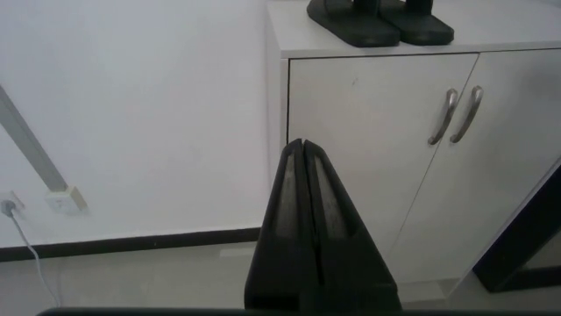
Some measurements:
For point (266,17) and point (452,120), which is farther from the camera? Answer in JSON.

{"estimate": "point (266,17)"}

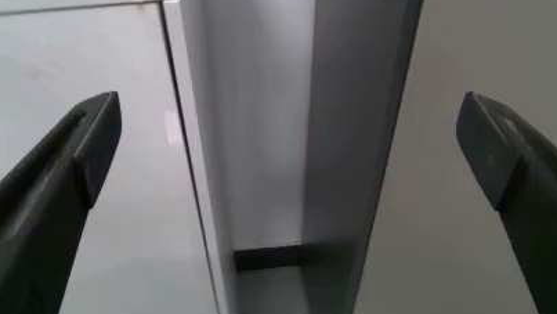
For point (24,107) and point (67,25), which is farther from the camera? Answer in JSON.

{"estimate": "point (24,107)"}

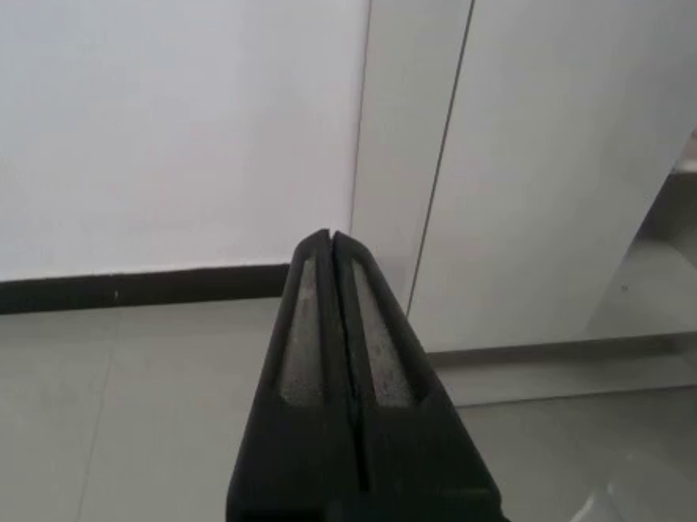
For point (210,310) and point (98,430), which is farther from the camera? Answer in JSON.

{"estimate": "point (210,310)"}

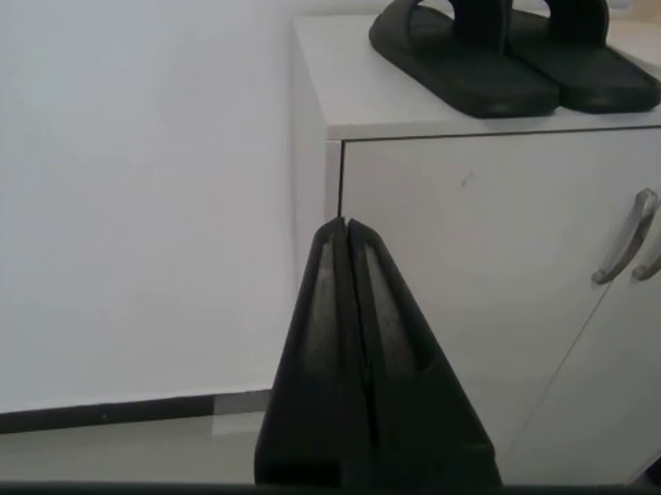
For point (510,374) and point (190,256), which is farther from the camera? Answer in JSON.

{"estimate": "point (190,256)"}

